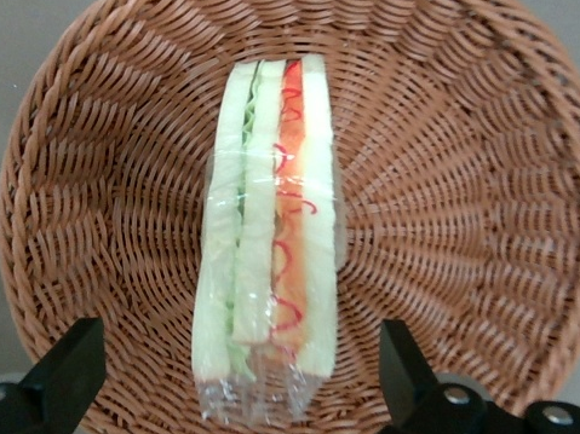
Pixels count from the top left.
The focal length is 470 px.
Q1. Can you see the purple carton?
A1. no

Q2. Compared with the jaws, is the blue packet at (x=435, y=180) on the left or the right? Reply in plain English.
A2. I can't see the blue packet here.

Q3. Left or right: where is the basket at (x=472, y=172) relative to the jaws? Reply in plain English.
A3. From what I can see, right.

